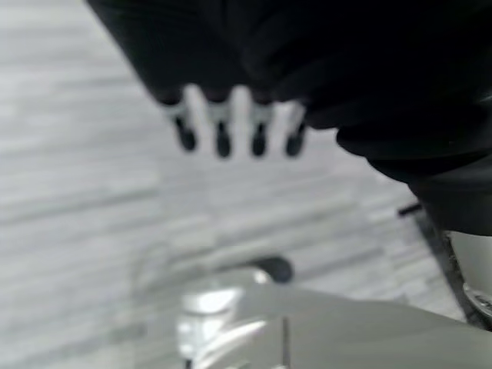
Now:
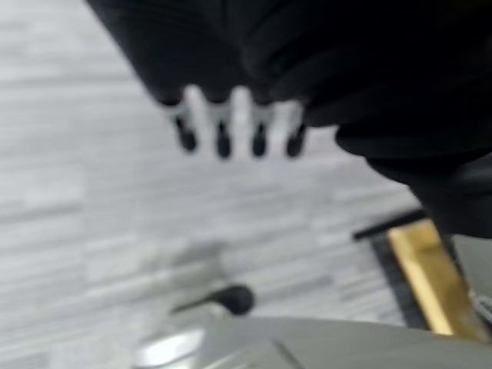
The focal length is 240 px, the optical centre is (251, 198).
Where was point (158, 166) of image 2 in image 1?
hidden
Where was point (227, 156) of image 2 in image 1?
on the gripper
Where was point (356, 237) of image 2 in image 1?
[401, 213]
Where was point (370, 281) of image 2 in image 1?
[416, 251]
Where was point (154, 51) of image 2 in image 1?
on the gripper
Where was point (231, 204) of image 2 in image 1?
[285, 185]
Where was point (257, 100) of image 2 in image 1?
on the gripper
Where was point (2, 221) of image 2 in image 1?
[92, 204]
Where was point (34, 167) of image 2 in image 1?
[112, 156]
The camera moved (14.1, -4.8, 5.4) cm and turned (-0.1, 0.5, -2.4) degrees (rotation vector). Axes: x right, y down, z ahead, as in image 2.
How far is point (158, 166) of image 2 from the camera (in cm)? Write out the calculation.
Same point in image 1: hidden, so can't triangulate
Estimated depth ~ 60.2 cm
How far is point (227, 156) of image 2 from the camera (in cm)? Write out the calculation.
Same point in image 1: it moves with the camera, so can't triangulate
Estimated depth ~ 18.6 cm
